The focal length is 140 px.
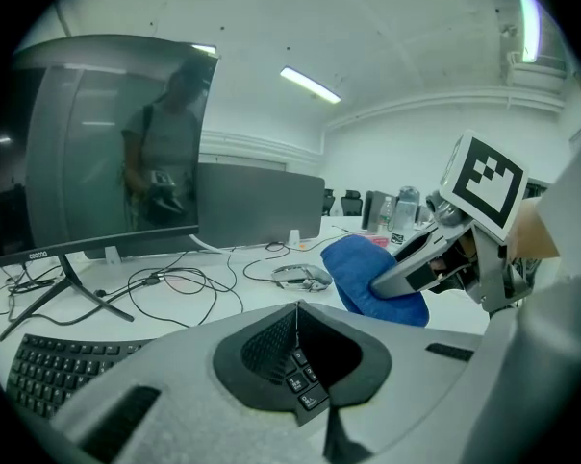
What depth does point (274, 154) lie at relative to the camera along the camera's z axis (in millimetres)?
3028

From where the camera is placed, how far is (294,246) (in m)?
0.503

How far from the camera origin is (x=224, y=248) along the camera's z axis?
1.304 feet

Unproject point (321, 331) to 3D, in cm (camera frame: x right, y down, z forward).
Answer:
(1.8, 5.9, 7.5)

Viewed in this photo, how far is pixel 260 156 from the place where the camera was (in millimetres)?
3059

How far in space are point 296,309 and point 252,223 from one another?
0.349 meters

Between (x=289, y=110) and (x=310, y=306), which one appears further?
(x=289, y=110)

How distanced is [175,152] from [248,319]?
26.6cm

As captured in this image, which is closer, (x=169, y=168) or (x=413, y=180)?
(x=169, y=168)

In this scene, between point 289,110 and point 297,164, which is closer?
point 289,110

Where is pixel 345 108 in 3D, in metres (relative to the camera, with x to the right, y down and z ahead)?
(1.227, -2.772, 2.543)

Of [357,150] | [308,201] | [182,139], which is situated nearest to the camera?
[182,139]

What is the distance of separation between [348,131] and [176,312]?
3718 millimetres

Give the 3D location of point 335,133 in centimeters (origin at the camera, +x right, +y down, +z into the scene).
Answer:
(105.0, -234.0, 296.2)

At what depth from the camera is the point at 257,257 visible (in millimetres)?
382

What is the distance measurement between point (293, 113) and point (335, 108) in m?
0.986

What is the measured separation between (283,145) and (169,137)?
318.9cm

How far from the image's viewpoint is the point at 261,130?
2578 millimetres

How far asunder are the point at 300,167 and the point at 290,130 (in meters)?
0.964

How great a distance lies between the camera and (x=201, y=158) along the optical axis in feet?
8.790

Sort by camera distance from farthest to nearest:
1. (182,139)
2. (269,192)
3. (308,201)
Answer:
(308,201) → (269,192) → (182,139)

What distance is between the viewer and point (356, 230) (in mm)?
808

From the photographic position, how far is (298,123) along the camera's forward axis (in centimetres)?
285.0
